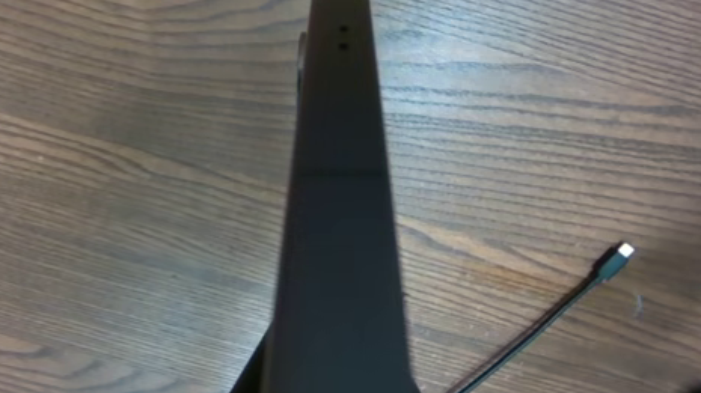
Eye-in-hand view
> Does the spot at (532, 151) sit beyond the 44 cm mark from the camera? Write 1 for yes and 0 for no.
0
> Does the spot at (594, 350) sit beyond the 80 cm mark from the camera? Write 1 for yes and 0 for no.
0
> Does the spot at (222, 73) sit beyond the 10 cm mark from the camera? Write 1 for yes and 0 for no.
1
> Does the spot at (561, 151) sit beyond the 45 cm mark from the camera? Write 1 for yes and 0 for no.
0
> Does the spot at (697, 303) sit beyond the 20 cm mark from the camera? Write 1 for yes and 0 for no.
1
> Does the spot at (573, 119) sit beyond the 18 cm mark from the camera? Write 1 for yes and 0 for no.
1
